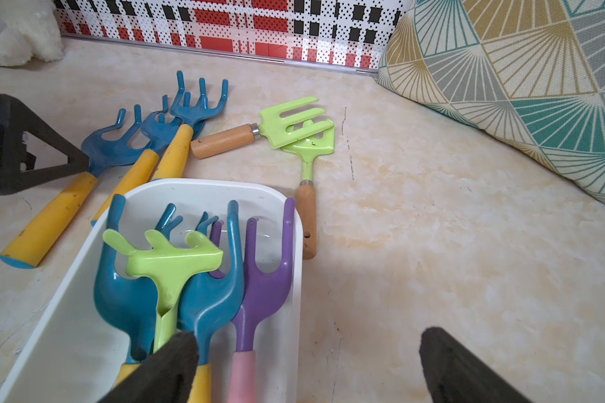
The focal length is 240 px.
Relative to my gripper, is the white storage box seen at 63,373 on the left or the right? left
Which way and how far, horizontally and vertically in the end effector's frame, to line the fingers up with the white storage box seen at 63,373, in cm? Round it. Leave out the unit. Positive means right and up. (-16, -8)
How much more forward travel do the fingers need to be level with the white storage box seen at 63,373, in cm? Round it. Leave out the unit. 4
